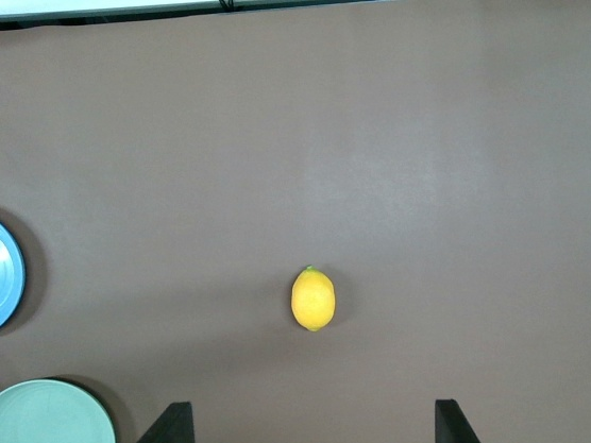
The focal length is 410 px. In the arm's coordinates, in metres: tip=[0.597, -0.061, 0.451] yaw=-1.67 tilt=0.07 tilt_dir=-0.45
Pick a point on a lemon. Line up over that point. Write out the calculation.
Lemon: pixel (313, 300)
Going straight down, the gripper lands at: (325, 285)
Error right in the image ≈ -0.017 m
Error up in the image ≈ -0.019 m
Image right, in the arm's axes = (cos(yaw), sin(yaw)) = (cos(-1.67), sin(-1.67)) = (-0.099, -0.995)
Image up, in the arm's axes = (-sin(yaw), cos(yaw)) = (0.995, -0.099)
Move = error right × image right + error up × image up = -0.017 × (-0.099, -0.995) + (-0.019) × (0.995, -0.099) = (-0.017, 0.019) m
New position = tip + move = (0.597, -0.061) + (-0.017, 0.019) = (0.580, -0.042) m
Distance to move = √((-0.017)² + 0.019²) = 0.025 m
Lined up to begin with (within 0.02 m)? 0.025 ≥ 0.02, so no
